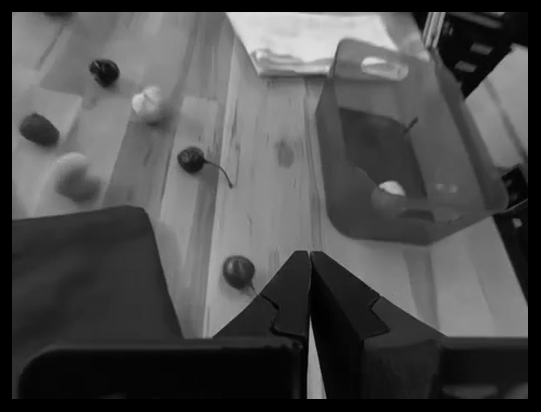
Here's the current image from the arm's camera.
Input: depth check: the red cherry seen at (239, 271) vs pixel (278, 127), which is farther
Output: Pixel (278, 127)
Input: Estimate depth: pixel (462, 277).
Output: About 337 mm
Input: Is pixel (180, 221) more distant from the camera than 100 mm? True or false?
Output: True
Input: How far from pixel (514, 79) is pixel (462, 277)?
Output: About 3351 mm
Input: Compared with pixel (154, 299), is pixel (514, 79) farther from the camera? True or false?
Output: True
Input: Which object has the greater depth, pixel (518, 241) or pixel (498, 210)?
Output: Pixel (518, 241)
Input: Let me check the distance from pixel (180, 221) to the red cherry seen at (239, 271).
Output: About 69 mm
